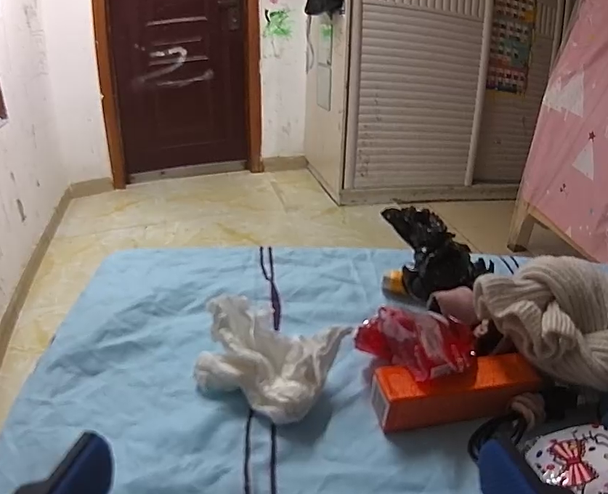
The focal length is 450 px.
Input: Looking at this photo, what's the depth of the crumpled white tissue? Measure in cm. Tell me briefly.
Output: The distance between the lens and the crumpled white tissue is 21.6 centimeters.
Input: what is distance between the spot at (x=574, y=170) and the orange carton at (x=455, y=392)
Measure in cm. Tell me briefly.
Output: The distance from the spot at (x=574, y=170) to the orange carton at (x=455, y=392) is 173.4 centimeters.
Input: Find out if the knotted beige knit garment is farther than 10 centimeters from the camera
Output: yes
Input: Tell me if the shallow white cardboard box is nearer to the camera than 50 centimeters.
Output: No shallow white cardboard box in view, so I can't say.
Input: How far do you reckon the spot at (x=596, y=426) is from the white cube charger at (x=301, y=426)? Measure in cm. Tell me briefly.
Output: I can't tell, because I don't see any white cube charger.
